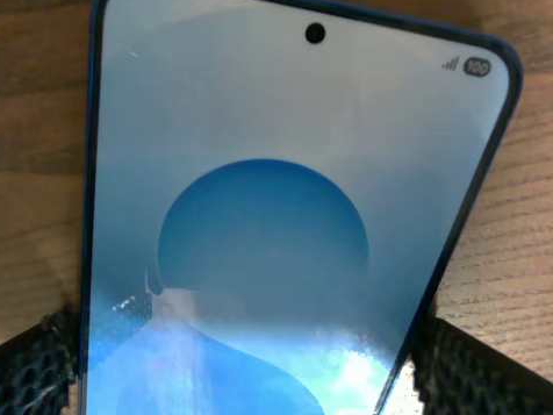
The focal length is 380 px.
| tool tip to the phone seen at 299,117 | 5.8 centimetres. |
